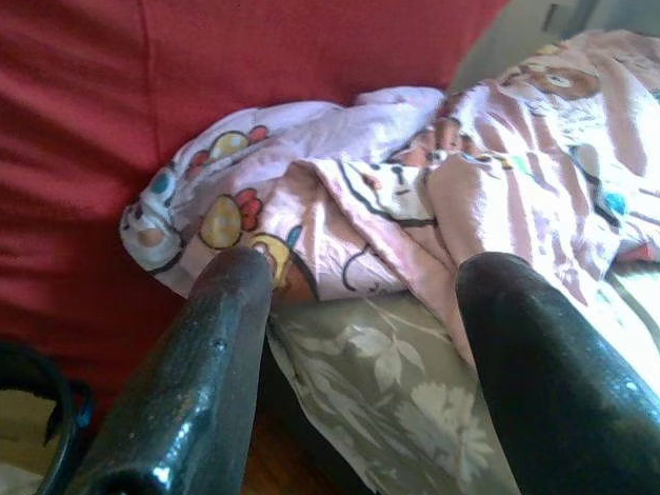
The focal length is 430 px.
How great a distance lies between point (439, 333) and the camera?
1.437 feet

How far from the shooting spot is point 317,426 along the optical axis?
1.882ft

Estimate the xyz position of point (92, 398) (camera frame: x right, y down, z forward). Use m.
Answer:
(-0.304, 0.193, 0.543)

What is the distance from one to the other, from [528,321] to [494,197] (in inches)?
16.76

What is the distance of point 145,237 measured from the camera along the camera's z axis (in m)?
0.522

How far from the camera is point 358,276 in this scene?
0.459 meters

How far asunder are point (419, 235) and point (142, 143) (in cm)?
34.6

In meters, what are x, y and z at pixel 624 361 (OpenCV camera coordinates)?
(0.043, 0.017, 0.061)

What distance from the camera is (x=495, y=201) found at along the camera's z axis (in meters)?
0.464

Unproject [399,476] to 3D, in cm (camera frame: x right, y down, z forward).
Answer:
(8.0, 26.5, 48.9)

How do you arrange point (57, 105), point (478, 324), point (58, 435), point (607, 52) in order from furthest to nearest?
point (607, 52) > point (58, 435) > point (57, 105) > point (478, 324)

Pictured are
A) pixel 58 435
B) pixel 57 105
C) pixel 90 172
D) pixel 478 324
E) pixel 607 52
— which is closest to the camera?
pixel 478 324

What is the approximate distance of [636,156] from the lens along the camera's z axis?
0.690m

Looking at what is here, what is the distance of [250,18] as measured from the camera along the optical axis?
0.472 m

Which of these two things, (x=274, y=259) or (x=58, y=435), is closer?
(x=274, y=259)

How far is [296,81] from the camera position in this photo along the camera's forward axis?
24.15 inches

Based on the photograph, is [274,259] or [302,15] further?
[302,15]

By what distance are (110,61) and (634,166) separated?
2.451 feet

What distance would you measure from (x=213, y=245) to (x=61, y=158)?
0.181 meters

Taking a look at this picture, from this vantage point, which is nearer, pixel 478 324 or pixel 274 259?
pixel 478 324

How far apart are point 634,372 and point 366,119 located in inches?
23.18

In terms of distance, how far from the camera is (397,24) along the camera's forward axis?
622 millimetres

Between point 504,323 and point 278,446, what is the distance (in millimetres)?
781
